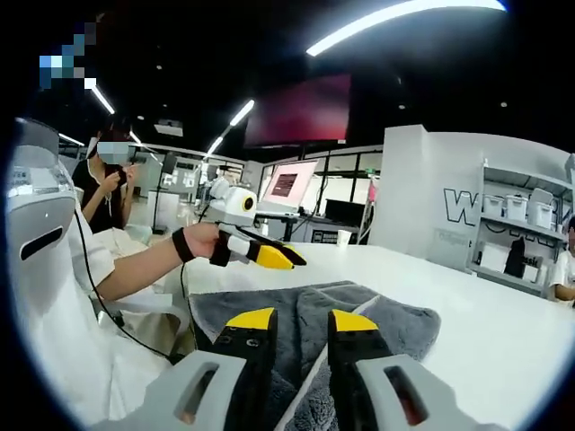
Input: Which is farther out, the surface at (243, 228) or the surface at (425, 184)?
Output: The surface at (425, 184)
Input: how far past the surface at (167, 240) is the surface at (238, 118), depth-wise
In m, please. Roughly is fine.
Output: 3.1 m
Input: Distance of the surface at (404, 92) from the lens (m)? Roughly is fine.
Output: 1.8 m
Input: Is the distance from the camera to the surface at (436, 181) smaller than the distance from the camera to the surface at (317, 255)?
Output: No
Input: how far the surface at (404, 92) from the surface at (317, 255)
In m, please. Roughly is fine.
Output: 2.6 m
